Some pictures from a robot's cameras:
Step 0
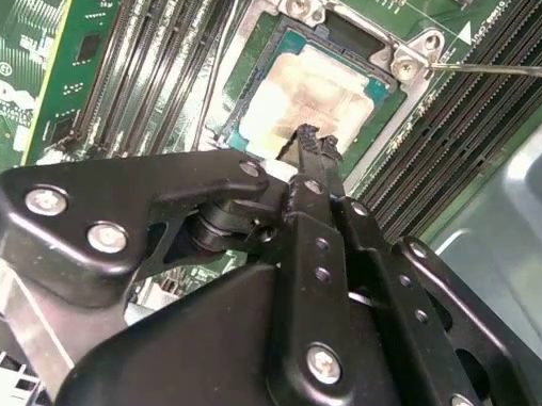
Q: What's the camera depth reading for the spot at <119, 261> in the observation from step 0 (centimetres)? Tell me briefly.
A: 6.7cm.
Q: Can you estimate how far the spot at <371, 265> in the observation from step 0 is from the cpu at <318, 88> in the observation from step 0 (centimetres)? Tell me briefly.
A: approx 8.2cm
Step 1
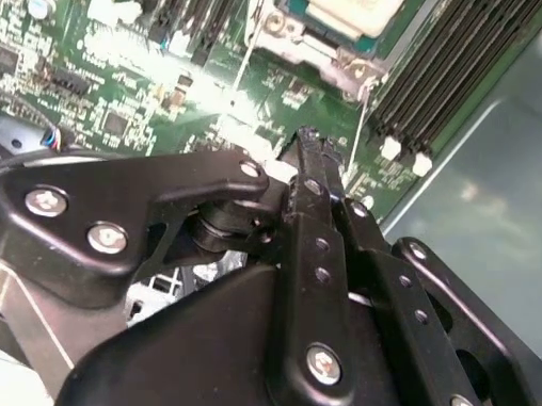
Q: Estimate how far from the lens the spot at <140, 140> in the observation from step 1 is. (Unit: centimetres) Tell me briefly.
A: Looks like 22.8cm.
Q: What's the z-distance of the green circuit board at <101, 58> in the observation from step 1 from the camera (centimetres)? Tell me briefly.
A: I'd say 20.3cm.
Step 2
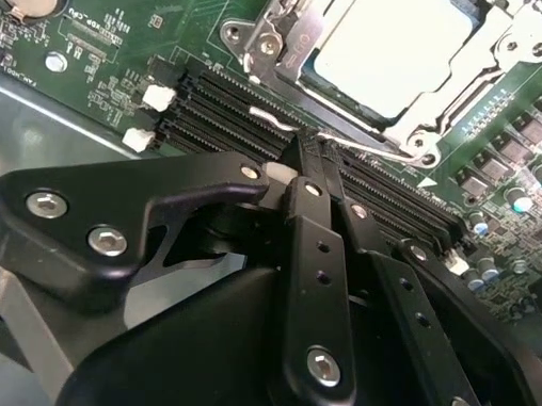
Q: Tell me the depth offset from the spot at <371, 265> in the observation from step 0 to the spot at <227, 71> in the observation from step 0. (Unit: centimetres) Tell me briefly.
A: About 6.2cm further away.
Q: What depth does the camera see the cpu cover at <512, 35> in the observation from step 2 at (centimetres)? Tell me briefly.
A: The depth is 13.7cm.
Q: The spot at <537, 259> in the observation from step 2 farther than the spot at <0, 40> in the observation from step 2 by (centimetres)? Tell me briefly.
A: 5.1cm behind.
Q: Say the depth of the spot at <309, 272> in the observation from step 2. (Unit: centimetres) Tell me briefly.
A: 8.2cm, roughly.
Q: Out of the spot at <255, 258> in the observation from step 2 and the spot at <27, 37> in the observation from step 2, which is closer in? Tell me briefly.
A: Going with the spot at <255, 258> in the observation from step 2.
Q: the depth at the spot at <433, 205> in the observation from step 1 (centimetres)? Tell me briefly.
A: It's 22.3cm away.
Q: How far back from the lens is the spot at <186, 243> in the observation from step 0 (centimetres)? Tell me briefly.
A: Somewhere near 10.7cm.
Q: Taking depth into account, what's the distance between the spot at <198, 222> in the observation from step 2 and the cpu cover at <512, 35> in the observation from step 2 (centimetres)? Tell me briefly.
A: Straight line: 12.0cm.
